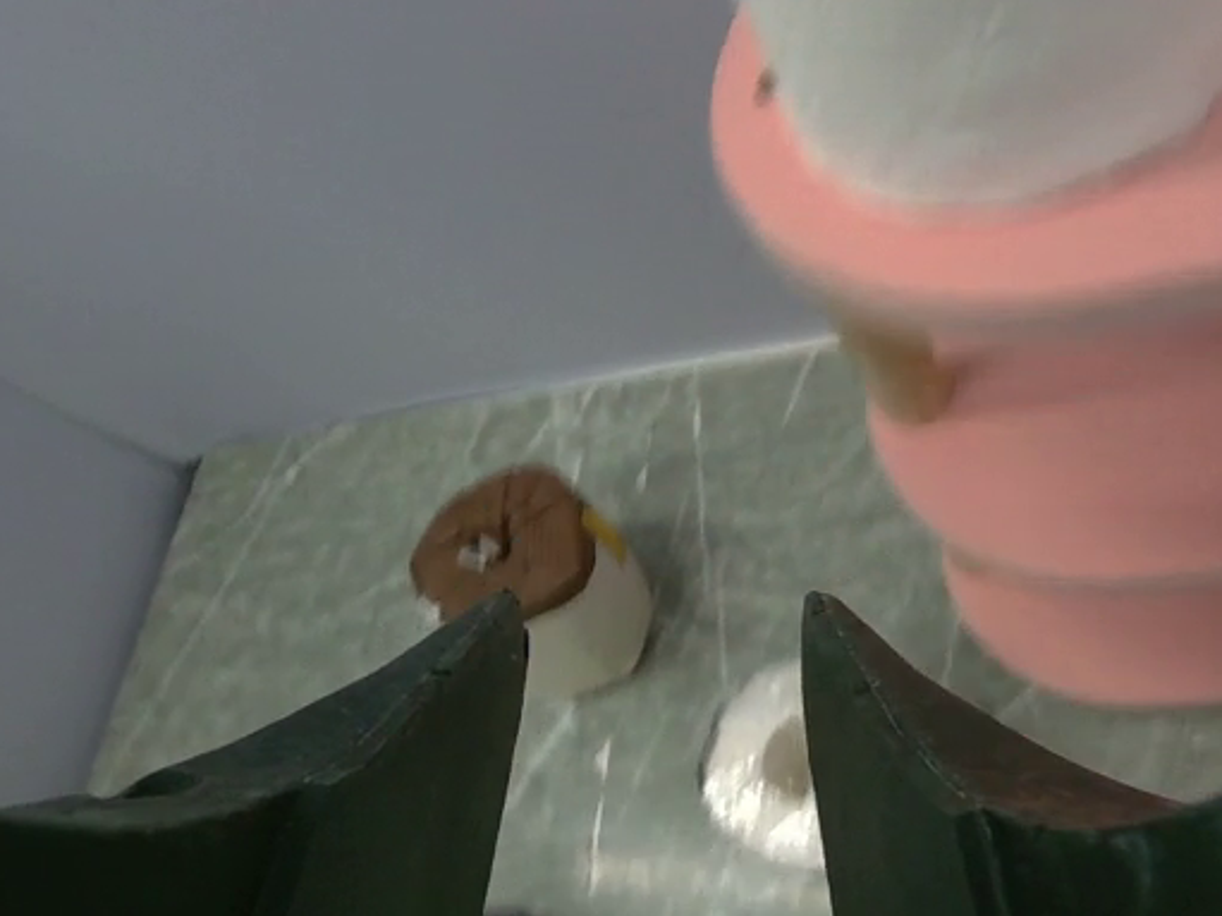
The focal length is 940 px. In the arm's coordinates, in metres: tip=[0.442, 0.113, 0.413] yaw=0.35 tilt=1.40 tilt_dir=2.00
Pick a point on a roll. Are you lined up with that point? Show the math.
Roll: at (991, 68)
Spot straight below the gripper: (1029, 894)
Error right in the image: about 0.066 m, ignoring height (the point only appears left of the landing spot because of the viewpoint)
Error up in the image: about 0.097 m
Image right, in the arm's axes = (cos(yaw), sin(yaw)) = (cos(0.35), sin(0.35)) = (0.939, 0.343)
Image up, in the arm's axes = (-sin(yaw), cos(yaw)) = (-0.343, 0.939)
Move = error right * image right + error up * image up = 0.066 * (0.939, 0.343) + 0.097 * (-0.343, 0.939) = (0.029, 0.114) m
New position = tip + move = (0.442, 0.113) + (0.029, 0.114) = (0.471, 0.227) m
Distance to move = sqrt(0.029^2 + 0.114^2) = 0.118 m
Lined up (within 0.02 m)? 0.118 >= 0.02, so no
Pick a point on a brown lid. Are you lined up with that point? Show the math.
Brown lid: at (512, 534)
Spot straight below the gripper: (1029, 894)
Error right in the image: about -0.243 m
Error up in the image: about 0.195 m
Image right, in the arm's axes = (cos(yaw), sin(yaw)) = (cos(0.35), sin(0.35)) = (0.939, 0.343)
Image up, in the arm's axes = (-sin(yaw), cos(yaw)) = (-0.343, 0.939)
Move = error right * image right + error up * image up = -0.243 * (0.939, 0.343) + 0.195 * (-0.343, 0.939) = (-0.295, 0.100) m
New position = tip + move = (0.442, 0.113) + (-0.295, 0.100) = (0.147, 0.213) m
Distance to move = sqrt((-0.295)^2 + 0.100^2) = 0.311 m
Lined up (within 0.02 m)? 0.311 >= 0.02, so no
